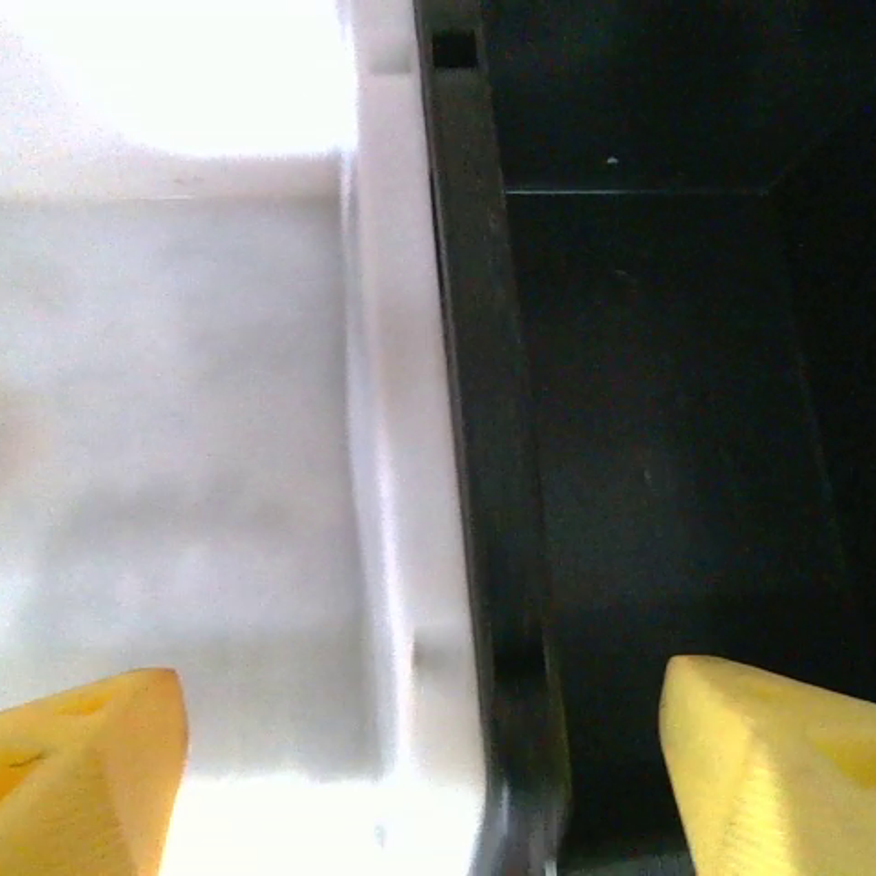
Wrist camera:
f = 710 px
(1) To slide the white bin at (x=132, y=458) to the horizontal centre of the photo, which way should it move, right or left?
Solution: Right
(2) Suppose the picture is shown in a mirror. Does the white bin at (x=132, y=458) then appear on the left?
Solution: No
